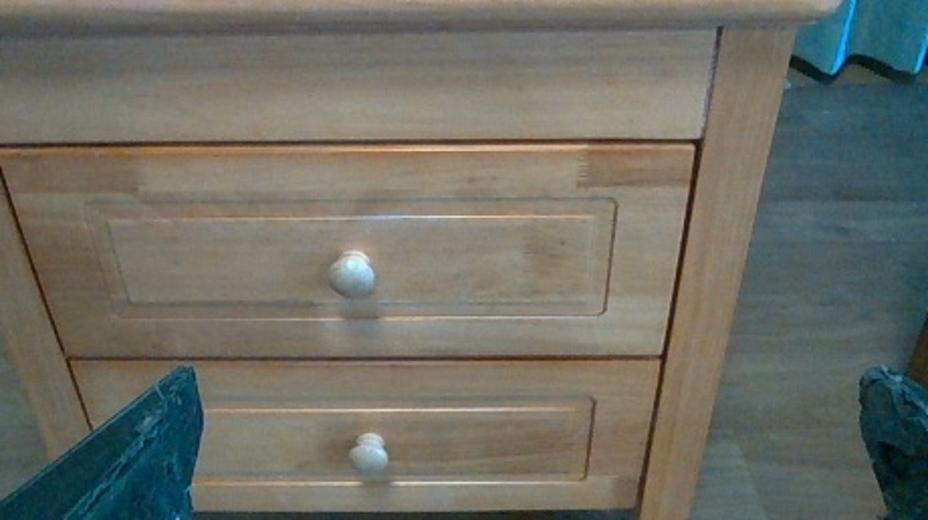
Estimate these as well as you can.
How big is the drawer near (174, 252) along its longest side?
366 mm
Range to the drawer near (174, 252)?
452 mm
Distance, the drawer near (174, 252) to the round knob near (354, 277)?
105 mm
